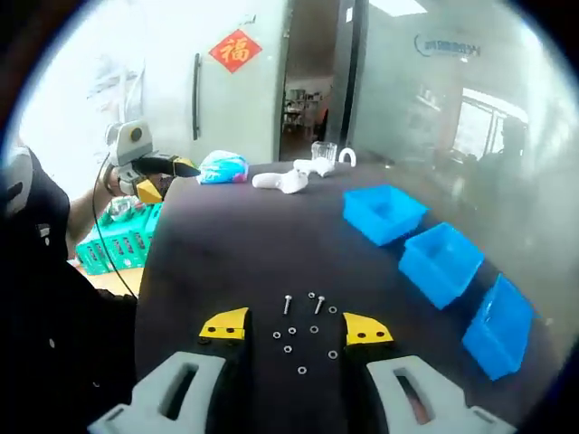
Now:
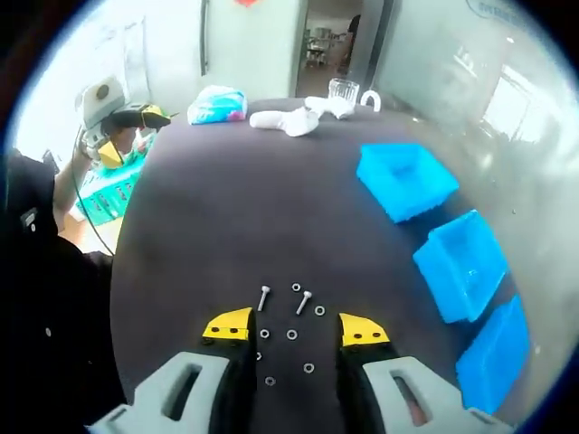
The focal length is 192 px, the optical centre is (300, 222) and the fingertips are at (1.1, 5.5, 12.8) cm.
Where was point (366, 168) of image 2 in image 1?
[350, 210]
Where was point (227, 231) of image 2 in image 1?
[248, 264]
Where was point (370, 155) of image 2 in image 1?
[352, 199]
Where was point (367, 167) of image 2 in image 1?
[351, 209]
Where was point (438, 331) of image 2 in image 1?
[436, 321]
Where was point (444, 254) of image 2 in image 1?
[423, 257]
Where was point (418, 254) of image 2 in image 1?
[401, 263]
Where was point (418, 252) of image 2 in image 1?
[400, 261]
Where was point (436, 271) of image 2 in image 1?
[418, 270]
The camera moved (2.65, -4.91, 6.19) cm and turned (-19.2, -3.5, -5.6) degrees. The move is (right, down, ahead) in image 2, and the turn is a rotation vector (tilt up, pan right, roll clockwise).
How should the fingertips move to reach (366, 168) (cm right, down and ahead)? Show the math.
In image 1: (350, 210)
Lens distortion: too large to triangulate
Depth by eye ≈ 26.9 cm
Right of the camera ≈ 10.0 cm
Down from the camera ≈ -8.2 cm
From the fingertips = (right, down, depth) − fingertips = (10.0, -8.2, 26.9) − (1.1, 5.5, 12.8) = (8.9, -13.7, 14.1) cm
Between the fingers? no
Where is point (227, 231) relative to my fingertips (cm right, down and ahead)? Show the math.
In image 1: (248, 264)
Lens distortion: small
With the camera's turn undone = (248, 264) rotated by (19.2, 3.5, 5.6) degrees = (260, 194)
Shift in y = 194 − 231 = -37 px
Pixels from centre = 194 − 222 = -28 px
Depth = (focal length × move down − pixels from centre × move ahead) ÷ shift = (192 × (-4.91) − (-28) × 6.19) ÷ (-37) = (-942.72 − (-173.32)) ÷ (-37) = -769.4 ÷ (-37) = 20.8 cm
Right of the camera ≈ -8.3 cm
Down from the camera ≈ 1.0 cm
From the fingertips = (right, down, depth) − fingertips = (-8.3, 1.0, 20.8) − (1.1, 5.5, 12.8) = (-9.4, -4.5, 8.0) cm
Between the fingers? no
